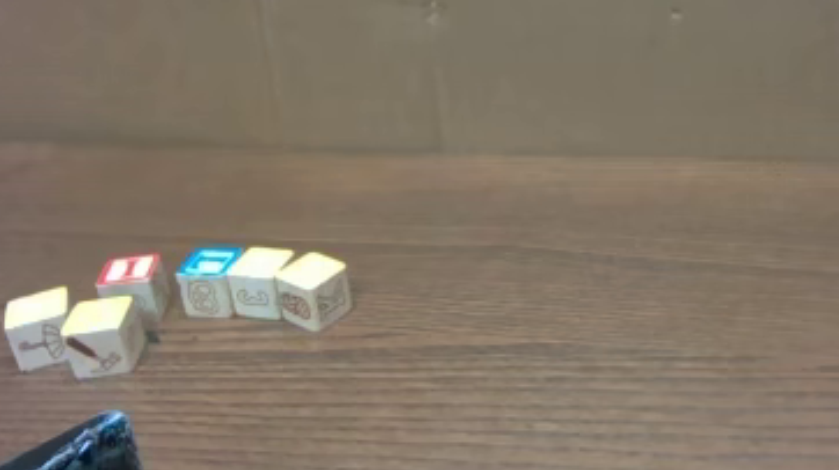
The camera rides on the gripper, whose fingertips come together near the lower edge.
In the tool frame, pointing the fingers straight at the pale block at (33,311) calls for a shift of 25.5 cm left and 16.3 cm down.
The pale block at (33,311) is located 40.3 cm from the end effector's fingertips.
